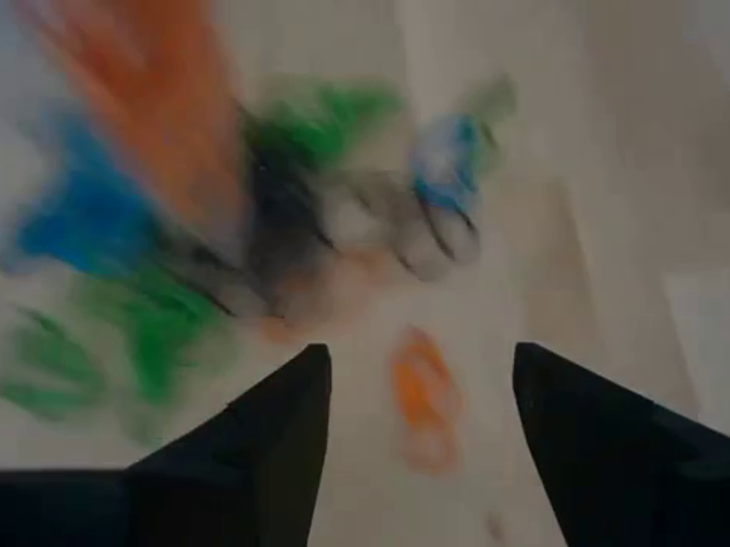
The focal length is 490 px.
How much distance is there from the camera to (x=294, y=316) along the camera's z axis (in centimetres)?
28.4

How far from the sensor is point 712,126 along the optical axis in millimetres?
316

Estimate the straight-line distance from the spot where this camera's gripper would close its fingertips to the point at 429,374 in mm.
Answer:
168

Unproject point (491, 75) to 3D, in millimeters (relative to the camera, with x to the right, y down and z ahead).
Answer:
(87, -136, 333)

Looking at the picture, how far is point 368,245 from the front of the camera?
0.975ft

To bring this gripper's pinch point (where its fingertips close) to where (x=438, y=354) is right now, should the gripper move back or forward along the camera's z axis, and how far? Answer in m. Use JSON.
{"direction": "forward", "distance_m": 0.166}

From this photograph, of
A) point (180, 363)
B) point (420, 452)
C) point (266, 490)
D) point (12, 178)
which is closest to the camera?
point (266, 490)

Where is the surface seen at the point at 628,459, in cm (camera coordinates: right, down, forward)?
(3.6, 2.5, 6.5)

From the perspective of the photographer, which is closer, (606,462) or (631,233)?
(606,462)

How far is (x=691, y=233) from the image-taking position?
0.29 metres

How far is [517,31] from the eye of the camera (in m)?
0.34

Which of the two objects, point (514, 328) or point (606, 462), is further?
point (514, 328)

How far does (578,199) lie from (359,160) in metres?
0.14

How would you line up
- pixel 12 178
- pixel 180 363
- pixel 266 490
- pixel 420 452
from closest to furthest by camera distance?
pixel 266 490 → pixel 420 452 → pixel 180 363 → pixel 12 178

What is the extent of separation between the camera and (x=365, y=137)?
0.32 metres

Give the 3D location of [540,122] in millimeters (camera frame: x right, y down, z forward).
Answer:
(116, -100, 320)

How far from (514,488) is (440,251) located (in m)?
0.14

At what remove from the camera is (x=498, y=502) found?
249 mm

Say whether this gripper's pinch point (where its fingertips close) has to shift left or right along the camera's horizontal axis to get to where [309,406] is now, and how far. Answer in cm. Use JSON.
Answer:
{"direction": "left", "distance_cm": 2.4}

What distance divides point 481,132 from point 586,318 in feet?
0.44

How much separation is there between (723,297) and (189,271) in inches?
12.40

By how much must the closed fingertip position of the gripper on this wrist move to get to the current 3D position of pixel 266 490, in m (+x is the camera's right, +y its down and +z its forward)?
(-0.027, 0.008, -0.044)

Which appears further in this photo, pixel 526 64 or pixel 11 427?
pixel 526 64

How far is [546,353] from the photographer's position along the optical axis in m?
0.10

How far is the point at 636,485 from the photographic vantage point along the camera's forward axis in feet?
0.21

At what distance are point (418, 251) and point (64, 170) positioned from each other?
0.746 feet

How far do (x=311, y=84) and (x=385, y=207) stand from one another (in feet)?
0.34
